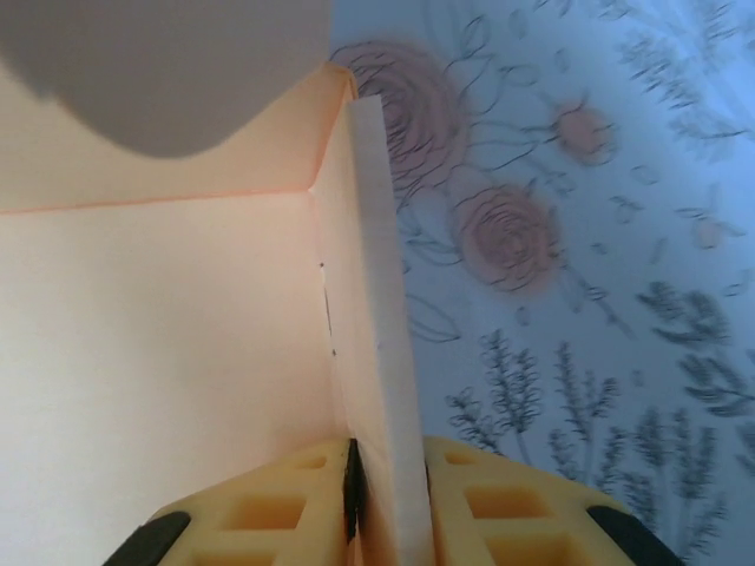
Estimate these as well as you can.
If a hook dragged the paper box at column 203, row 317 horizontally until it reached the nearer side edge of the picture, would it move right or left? left
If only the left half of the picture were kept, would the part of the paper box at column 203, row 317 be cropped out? no
